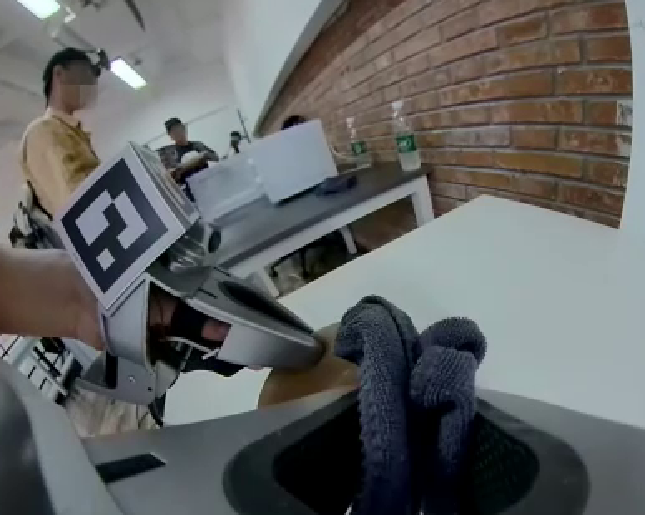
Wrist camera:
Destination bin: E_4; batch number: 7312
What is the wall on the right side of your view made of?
Brick.
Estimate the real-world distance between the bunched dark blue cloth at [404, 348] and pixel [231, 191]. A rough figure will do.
133 centimetres
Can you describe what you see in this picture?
A dark blue-grey cloth is at the gripper in front of a white table, with a hand-worn device bearing a black and white marker on the left, and people, a dark table and bottles in the background.
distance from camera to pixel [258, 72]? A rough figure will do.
188 centimetres
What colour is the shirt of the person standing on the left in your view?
The shirt is yellowish tan.
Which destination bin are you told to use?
The destination bin is E_4.
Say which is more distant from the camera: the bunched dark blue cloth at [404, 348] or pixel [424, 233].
Pixel [424, 233]
